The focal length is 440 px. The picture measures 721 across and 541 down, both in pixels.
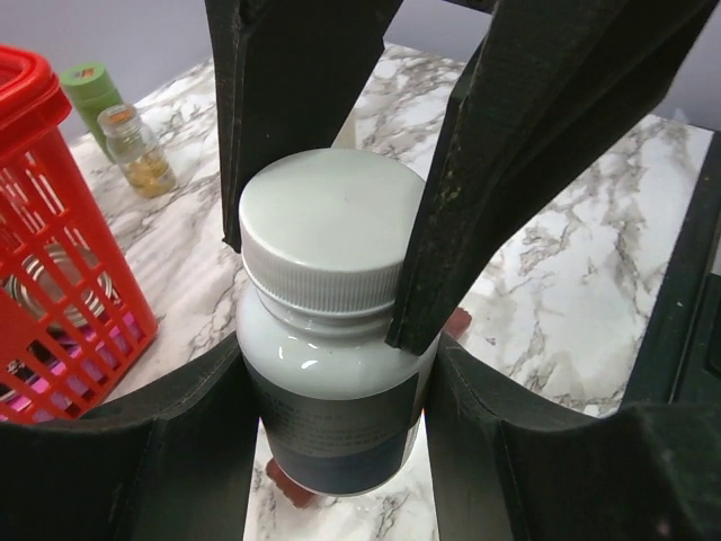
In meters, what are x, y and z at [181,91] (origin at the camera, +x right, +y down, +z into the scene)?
(-0.270, -0.274, 0.652)

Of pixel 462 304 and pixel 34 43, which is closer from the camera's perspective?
pixel 462 304

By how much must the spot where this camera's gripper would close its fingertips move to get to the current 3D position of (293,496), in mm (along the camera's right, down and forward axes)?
(-41, 129, 145)

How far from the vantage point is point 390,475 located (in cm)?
13.2

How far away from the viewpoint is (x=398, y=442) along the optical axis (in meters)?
0.118

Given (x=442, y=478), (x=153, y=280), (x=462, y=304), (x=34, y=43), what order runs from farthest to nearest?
1. (x=34, y=43)
2. (x=153, y=280)
3. (x=462, y=304)
4. (x=442, y=478)

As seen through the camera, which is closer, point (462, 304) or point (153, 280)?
point (462, 304)

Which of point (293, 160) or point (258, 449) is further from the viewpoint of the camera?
point (258, 449)

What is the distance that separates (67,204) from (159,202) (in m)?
0.259

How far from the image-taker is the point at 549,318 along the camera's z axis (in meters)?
0.393

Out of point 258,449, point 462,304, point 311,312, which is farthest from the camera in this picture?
point 462,304

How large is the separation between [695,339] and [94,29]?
0.751m

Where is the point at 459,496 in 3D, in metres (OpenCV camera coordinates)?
(0.019, 0.044, 0.088)

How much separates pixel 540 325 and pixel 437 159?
0.359 m

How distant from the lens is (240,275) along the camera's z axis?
1.437 ft

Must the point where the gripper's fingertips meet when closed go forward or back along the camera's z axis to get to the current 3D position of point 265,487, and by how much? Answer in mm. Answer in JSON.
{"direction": "forward", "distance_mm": 170}

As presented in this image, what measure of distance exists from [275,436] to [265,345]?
0.116ft

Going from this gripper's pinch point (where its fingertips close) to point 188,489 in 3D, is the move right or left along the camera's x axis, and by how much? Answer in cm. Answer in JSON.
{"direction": "left", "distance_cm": 2.6}

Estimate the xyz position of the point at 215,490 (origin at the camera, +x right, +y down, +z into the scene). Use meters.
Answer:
(-0.032, 0.046, 0.094)

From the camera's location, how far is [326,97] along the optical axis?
0.331 ft

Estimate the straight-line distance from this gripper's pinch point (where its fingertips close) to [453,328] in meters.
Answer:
0.233

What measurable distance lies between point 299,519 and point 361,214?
28.9cm

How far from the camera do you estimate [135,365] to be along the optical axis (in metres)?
0.383

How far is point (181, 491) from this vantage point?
7.7 centimetres

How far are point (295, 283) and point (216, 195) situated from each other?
46.8cm

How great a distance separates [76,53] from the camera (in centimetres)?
55.2

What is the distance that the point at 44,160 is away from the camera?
0.769ft
